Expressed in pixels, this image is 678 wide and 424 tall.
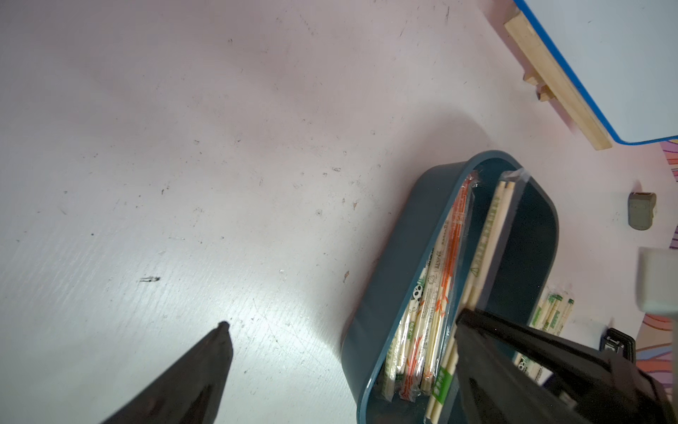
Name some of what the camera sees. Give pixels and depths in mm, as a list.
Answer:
- green triangle sign [474,271]: 194 mm
- easel [553,80]: 248 mm

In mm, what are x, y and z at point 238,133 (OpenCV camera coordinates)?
(-73, -51, 171)

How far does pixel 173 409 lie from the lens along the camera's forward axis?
0.216ft

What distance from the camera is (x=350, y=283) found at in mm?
224

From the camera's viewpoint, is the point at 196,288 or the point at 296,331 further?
the point at 296,331

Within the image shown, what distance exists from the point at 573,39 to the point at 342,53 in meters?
0.221

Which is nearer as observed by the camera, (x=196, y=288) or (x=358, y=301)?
(x=196, y=288)

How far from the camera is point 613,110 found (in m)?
0.271

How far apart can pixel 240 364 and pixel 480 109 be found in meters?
0.330

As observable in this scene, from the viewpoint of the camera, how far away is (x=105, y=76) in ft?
0.460

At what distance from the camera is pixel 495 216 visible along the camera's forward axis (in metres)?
0.188

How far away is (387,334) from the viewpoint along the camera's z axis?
0.172 meters

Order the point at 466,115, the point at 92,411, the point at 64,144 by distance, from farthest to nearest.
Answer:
the point at 466,115, the point at 92,411, the point at 64,144

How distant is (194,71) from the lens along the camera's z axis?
156mm

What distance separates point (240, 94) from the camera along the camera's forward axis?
168 millimetres

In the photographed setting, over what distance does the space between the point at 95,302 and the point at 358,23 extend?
0.267m

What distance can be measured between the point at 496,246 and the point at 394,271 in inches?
3.22

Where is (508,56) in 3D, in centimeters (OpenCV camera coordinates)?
(19.0, -16.1, 26.6)
